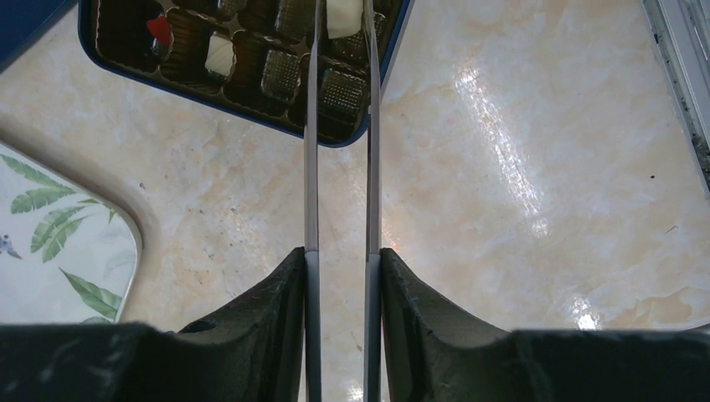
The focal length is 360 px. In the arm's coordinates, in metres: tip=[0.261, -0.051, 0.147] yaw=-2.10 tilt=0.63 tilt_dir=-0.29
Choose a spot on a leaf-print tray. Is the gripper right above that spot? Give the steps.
Leaf-print tray: pixel (69, 238)
Spot straight below the gripper: (378, 186)
Error right in the image ≈ -0.282 m
Error up in the image ≈ -0.060 m
Image right, in the arm's axes = (cos(yaw), sin(yaw)) = (cos(-2.10), sin(-2.10)) = (-0.505, -0.863)
Image up, in the arm's axes = (-sin(yaw), cos(yaw)) = (0.863, -0.505)
Move = error right × image right + error up × image up = -0.282 × (-0.505, -0.863) + (-0.060) × (0.863, -0.505) = (0.091, 0.274) m
New position = tip + move = (0.261, -0.051) + (0.091, 0.274) = (0.352, 0.223) m
Distance to move = √(0.091² + 0.274²) = 0.289 m
Lined up (within 0.02 m)? 0.289 ≥ 0.02, so no
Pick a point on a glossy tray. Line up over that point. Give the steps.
Glossy tray: pixel (267, 25)
Spot straight below the gripper: (378, 186)
Error right in the image ≈ -0.072 m
Error up in the image ≈ 0.109 m
Image right, in the arm's axes = (cos(yaw), sin(yaw)) = (cos(-2.10), sin(-2.10)) = (-0.505, -0.863)
Image up, in the arm's axes = (-sin(yaw), cos(yaw)) = (0.863, -0.505)
Move = error right × image right + error up × image up = -0.072 × (-0.505, -0.863) + 0.109 × (0.863, -0.505) = (0.130, 0.007) m
New position = tip + move = (0.261, -0.051) + (0.130, 0.007) = (0.391, -0.044) m
Distance to move = √(0.130² + 0.007²) = 0.130 m
Lined up before the move (within 0.02 m)? 0.130 ≥ 0.02, so no
